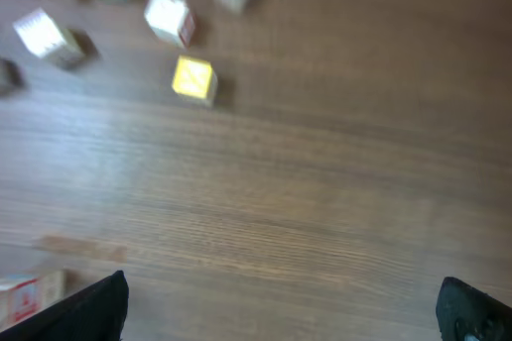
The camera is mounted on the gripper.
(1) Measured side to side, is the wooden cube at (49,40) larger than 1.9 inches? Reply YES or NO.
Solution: NO
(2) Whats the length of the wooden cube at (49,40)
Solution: 3 inches
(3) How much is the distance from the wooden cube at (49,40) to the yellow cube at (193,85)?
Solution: 5 inches
